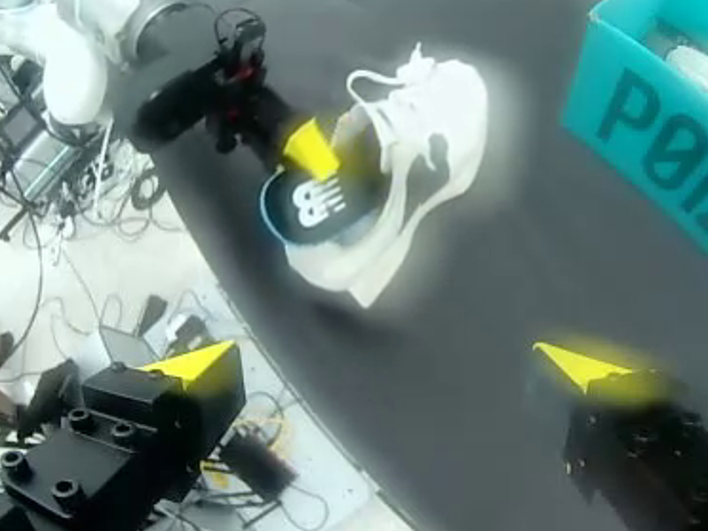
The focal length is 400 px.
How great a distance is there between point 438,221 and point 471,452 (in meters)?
0.23

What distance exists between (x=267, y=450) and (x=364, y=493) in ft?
0.89

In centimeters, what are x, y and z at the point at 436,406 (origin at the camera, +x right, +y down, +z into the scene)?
(7.1, 12.8, 34.0)

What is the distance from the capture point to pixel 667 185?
30.6 centimetres

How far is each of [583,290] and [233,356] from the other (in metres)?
0.34

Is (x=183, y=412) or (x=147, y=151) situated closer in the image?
(x=183, y=412)

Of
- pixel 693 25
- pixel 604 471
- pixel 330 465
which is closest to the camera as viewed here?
pixel 604 471

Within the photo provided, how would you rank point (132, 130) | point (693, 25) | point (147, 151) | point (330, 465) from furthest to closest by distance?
point (330, 465) → point (693, 25) → point (147, 151) → point (132, 130)

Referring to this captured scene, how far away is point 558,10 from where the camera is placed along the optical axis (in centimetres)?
45.0

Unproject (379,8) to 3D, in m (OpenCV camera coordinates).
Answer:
(0.032, -0.386, 0.518)

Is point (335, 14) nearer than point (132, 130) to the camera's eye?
No

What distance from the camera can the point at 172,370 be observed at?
0.289 feet

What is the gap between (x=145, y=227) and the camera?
4.757 feet

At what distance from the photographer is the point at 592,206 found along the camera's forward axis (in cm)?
35.8

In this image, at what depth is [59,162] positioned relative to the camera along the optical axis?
156.2 cm

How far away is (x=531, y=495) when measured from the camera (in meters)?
0.29

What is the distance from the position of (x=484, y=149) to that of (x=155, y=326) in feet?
3.78

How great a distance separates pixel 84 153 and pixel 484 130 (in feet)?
6.50

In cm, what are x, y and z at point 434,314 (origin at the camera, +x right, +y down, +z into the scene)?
(7.4, 4.7, 36.6)

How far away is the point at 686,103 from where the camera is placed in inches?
8.88

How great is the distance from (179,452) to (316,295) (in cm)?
32.4

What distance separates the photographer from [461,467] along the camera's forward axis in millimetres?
318

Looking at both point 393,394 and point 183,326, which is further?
point 183,326
